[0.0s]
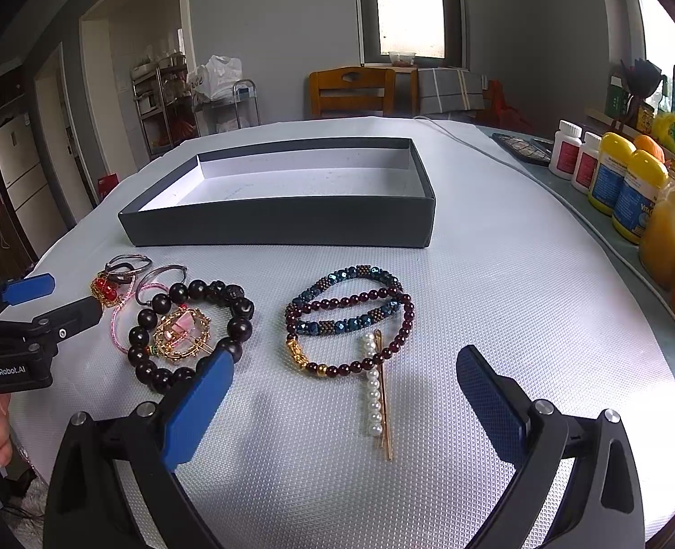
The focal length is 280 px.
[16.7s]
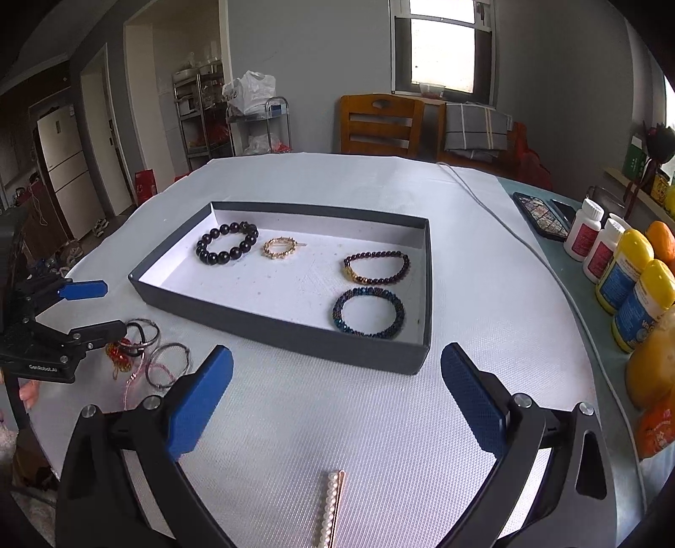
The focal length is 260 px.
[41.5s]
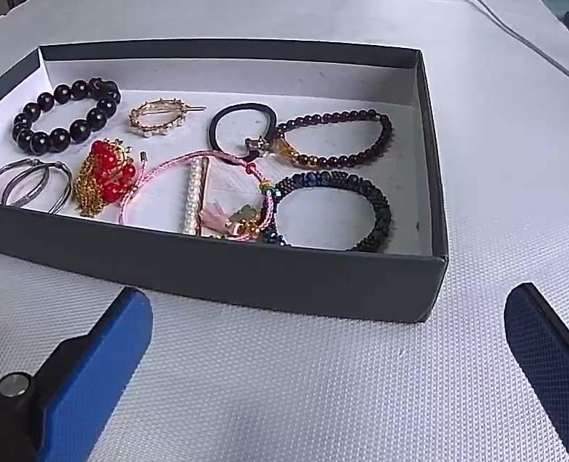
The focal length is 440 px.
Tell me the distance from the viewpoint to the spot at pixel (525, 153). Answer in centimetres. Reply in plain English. About 23 cm from the camera.
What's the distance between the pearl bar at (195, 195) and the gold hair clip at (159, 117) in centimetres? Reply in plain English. It's about 9 cm.
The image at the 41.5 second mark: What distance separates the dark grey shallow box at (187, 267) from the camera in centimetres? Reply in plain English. Depth: 16 cm.
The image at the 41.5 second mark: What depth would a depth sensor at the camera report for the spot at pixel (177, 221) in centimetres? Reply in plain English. The camera is 21 cm from the spot at pixel (177, 221).
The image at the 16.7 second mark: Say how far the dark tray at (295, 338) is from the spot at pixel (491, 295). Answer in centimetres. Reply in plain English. I get 20 cm.
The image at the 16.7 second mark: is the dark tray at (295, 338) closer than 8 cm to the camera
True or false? False.
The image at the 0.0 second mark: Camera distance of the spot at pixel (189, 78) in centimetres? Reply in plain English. The camera is 100 cm from the spot at pixel (189, 78).
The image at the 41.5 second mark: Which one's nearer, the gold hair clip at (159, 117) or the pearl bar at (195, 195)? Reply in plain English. That's the pearl bar.
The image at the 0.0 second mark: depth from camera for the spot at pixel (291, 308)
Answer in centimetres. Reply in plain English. Somewhere near 15 cm.
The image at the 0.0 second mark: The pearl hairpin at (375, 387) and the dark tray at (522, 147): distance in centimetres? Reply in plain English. approx 52 cm
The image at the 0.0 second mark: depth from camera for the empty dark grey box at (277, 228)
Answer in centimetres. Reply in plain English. The empty dark grey box at (277, 228) sits about 20 cm away.
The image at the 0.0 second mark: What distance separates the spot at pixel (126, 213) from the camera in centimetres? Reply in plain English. 21 cm or so.
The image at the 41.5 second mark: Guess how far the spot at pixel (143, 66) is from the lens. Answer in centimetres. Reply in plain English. I'd say 29 cm.
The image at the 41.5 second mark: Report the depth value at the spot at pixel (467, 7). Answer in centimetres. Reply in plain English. The depth is 41 cm.
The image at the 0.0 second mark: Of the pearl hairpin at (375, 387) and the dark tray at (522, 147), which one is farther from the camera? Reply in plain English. The dark tray sits farther back.
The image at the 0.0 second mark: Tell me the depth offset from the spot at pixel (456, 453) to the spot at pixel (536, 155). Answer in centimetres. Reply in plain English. Roughly 27 cm.
